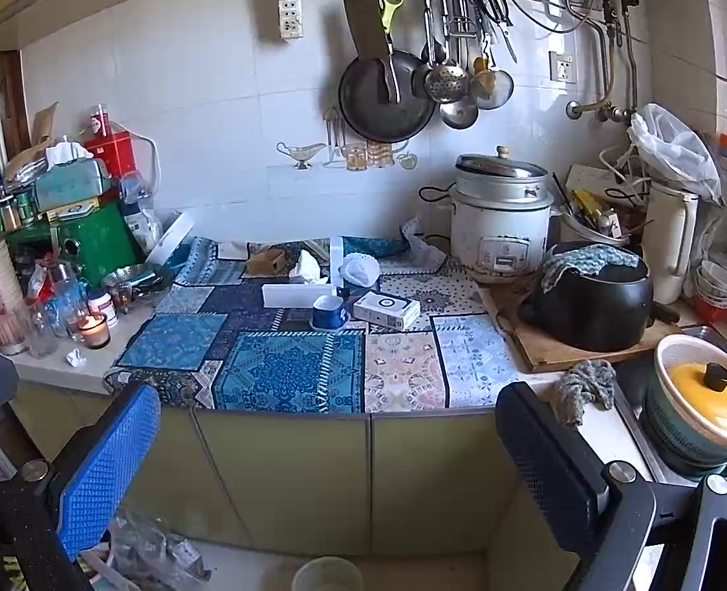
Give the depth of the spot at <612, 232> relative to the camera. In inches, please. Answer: The depth is 30.5 in.
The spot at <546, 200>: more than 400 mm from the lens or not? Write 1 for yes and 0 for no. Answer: 1
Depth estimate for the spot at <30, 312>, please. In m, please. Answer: Somewhere near 0.638 m.
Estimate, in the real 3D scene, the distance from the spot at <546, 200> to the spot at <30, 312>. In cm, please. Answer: The distance is about 115.9 cm.
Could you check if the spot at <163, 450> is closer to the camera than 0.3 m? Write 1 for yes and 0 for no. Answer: 0
